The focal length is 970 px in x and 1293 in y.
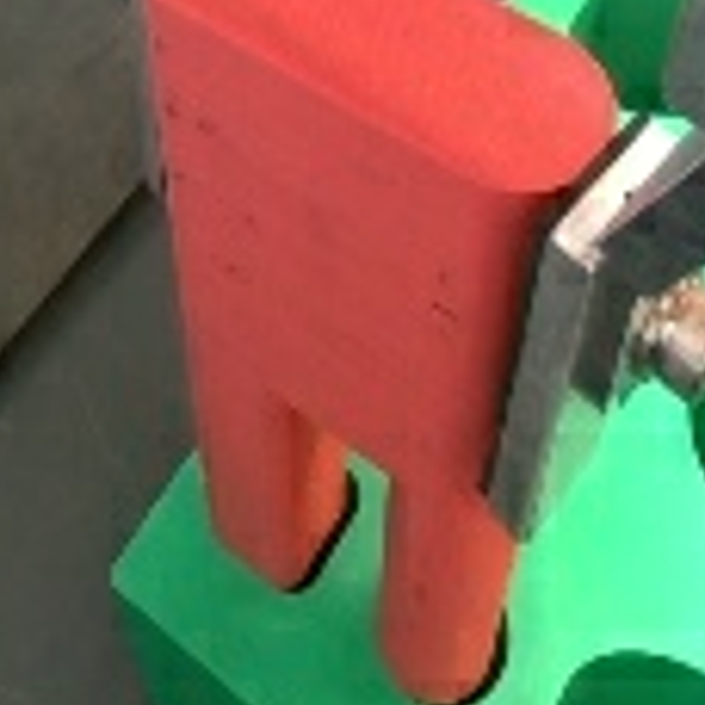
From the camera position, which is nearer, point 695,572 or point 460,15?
point 460,15

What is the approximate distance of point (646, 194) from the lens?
105 millimetres

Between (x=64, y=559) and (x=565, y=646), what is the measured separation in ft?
0.461

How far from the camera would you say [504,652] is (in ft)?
0.667

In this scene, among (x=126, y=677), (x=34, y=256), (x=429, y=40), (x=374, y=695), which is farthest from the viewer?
(x=34, y=256)

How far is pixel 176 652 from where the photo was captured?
20.4cm

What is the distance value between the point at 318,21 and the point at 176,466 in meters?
0.170

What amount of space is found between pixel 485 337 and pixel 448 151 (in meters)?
0.020

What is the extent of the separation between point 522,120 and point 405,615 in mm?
81

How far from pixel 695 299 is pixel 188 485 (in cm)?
13.3

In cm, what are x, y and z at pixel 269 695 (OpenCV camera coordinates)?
(-1.7, 5.3, 19.4)

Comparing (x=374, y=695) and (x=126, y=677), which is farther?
(x=126, y=677)

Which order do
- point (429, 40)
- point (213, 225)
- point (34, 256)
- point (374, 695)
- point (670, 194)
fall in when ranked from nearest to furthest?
1. point (670, 194)
2. point (429, 40)
3. point (213, 225)
4. point (374, 695)
5. point (34, 256)

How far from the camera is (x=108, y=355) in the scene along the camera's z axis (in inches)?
11.80

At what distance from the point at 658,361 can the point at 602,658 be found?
9.8 cm

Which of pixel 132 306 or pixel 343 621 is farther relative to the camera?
pixel 132 306

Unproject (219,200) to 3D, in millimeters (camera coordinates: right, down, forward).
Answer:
(-20, -16, 144)

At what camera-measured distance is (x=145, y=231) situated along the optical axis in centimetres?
32.4

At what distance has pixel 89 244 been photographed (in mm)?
321

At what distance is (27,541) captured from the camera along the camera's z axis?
0.879ft

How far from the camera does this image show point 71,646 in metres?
0.253

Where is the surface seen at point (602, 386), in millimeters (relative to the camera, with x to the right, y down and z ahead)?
(29, 3, 117)

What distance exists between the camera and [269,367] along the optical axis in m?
0.159
